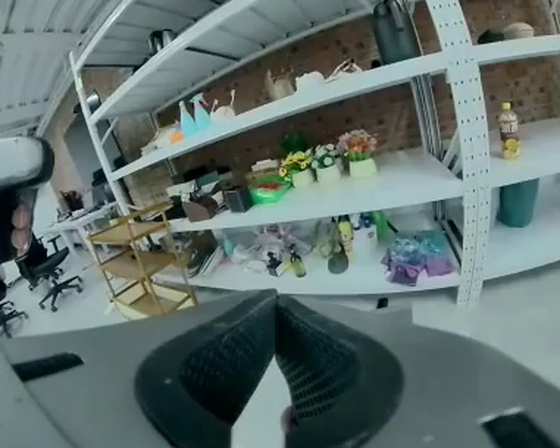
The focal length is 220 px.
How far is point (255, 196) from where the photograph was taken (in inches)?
43.19

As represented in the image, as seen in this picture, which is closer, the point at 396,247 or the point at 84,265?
the point at 396,247

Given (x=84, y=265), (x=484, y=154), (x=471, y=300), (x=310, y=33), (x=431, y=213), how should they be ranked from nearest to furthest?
(x=484, y=154) < (x=471, y=300) < (x=310, y=33) < (x=431, y=213) < (x=84, y=265)

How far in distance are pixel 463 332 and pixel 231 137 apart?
1.804m

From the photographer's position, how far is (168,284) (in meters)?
1.641

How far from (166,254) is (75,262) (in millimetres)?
3469

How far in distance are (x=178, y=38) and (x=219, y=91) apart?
745 mm

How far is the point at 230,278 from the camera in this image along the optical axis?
4.598 ft

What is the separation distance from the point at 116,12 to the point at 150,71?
476mm

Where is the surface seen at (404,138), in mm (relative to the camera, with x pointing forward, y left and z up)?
(1183, -767, 498)

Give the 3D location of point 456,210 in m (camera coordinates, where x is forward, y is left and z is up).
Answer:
(1.186, -1.102, 0.047)

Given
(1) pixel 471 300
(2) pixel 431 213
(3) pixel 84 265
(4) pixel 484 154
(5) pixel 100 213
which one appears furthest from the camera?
(3) pixel 84 265

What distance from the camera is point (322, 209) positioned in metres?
0.883

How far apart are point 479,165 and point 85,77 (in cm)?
366.7

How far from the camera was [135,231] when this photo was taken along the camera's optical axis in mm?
1170

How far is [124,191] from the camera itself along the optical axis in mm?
1930

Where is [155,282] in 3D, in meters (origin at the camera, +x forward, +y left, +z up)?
(1.624, 0.971, -0.485)

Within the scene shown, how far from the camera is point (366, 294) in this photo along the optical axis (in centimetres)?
116.2

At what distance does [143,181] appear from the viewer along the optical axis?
220.5cm

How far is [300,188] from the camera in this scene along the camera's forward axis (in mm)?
1130

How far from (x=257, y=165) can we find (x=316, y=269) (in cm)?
77.0

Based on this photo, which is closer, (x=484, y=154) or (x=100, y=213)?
(x=484, y=154)

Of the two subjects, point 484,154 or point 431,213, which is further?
point 431,213
